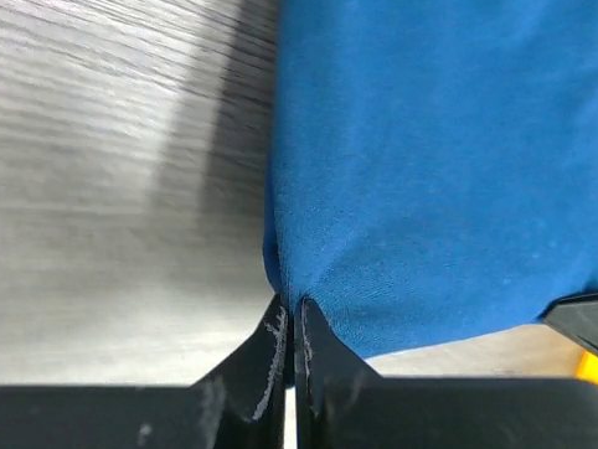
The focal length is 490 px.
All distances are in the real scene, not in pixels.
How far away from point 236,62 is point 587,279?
0.215m

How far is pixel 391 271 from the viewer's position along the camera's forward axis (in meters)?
0.183

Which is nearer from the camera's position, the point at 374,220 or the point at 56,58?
the point at 56,58

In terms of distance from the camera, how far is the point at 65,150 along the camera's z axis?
0.127 metres

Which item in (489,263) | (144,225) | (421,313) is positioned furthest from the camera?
(489,263)

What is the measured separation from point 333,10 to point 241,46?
0.103 ft

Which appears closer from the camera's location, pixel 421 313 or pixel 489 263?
pixel 421 313

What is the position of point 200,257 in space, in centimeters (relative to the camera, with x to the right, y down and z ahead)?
(-3.3, 1.1, 16.2)

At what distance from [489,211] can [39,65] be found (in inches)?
7.18

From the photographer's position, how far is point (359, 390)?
0.111ft

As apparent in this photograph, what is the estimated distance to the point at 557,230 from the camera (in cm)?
24.4

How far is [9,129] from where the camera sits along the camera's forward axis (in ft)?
0.388

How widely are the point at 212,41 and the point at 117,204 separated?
5.4 centimetres

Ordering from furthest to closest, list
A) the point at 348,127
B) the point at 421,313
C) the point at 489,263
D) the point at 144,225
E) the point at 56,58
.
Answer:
1. the point at 489,263
2. the point at 421,313
3. the point at 348,127
4. the point at 144,225
5. the point at 56,58

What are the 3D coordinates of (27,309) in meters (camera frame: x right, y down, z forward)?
(-0.075, 0.024, 0.134)

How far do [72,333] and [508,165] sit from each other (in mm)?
194

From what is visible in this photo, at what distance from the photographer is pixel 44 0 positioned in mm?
115

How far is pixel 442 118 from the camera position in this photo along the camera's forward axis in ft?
0.642

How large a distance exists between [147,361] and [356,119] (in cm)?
10.8

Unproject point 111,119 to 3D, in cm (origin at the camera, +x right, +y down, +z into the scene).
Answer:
(-5.0, -2.8, 13.1)

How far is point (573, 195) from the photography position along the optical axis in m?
0.255

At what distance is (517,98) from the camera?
0.223 m

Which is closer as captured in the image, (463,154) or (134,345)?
(134,345)
